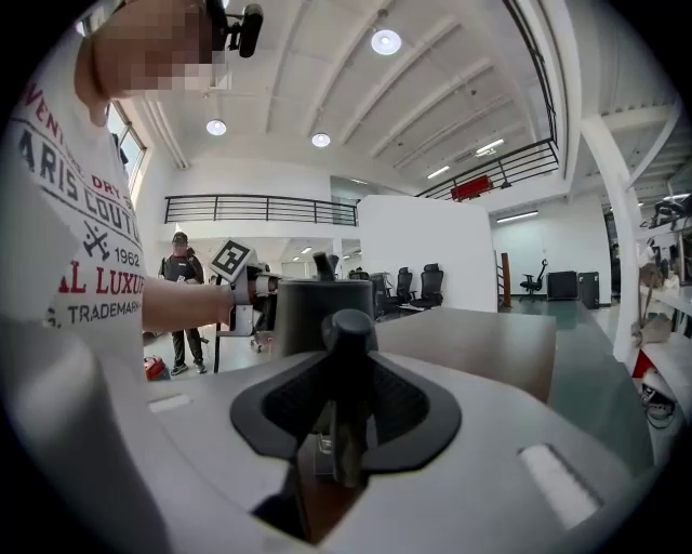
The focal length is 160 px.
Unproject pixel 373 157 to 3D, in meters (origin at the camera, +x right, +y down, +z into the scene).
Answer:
(0.935, -4.546, 5.586)

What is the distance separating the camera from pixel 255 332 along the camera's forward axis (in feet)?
0.71

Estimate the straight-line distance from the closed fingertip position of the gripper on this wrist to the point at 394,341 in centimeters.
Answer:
59.4

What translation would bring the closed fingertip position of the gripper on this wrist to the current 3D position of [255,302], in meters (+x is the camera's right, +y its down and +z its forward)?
(-0.139, -0.008, 0.126)

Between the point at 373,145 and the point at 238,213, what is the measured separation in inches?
201.30

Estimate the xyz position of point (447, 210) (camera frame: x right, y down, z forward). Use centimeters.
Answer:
(178.2, -115.5, 263.0)

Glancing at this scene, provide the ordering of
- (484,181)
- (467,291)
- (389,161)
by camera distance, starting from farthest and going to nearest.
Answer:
(389,161) → (484,181) → (467,291)

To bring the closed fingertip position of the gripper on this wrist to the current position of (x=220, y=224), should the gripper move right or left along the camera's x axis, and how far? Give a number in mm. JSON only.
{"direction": "left", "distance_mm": 3138}

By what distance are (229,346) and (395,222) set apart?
4.08 m

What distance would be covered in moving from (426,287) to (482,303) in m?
1.01

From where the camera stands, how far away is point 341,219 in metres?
5.05

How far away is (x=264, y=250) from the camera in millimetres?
5414

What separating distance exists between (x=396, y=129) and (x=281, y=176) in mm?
3975

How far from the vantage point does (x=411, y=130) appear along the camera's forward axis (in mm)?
4204

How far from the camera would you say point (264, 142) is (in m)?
3.87

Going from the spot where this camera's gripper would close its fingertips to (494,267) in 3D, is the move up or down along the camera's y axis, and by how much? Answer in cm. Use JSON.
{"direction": "up", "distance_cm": 14.2}

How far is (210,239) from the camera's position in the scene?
334.4 cm

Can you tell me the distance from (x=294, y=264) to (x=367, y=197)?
5.01 metres

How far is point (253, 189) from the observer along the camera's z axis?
3.82 meters

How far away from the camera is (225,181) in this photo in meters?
3.45

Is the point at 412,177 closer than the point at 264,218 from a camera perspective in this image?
No

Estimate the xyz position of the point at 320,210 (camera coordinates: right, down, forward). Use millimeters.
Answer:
(-879, -1911, 4726)

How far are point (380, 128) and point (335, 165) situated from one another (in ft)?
6.37

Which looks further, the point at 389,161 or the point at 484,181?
the point at 389,161

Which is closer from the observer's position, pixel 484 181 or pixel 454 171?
pixel 484 181

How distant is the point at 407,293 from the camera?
3273 millimetres

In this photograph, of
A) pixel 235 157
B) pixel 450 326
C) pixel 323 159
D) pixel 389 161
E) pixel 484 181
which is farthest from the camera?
pixel 389 161
